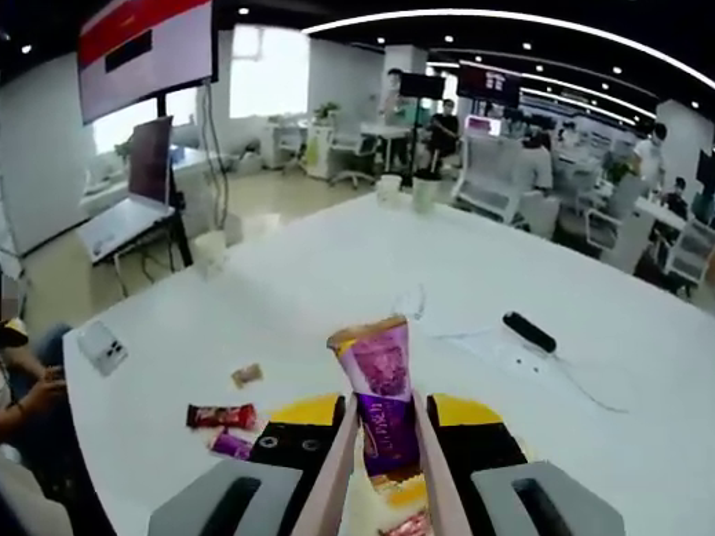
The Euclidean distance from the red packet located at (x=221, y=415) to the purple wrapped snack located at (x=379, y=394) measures 31 cm.
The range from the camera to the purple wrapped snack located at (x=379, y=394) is 11 cm.
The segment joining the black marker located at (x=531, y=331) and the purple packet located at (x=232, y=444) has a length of 50 cm.
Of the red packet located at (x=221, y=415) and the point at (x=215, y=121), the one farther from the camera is the point at (x=215, y=121).
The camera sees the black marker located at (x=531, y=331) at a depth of 45 cm.
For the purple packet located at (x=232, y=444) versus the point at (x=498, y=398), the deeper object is the point at (x=498, y=398).
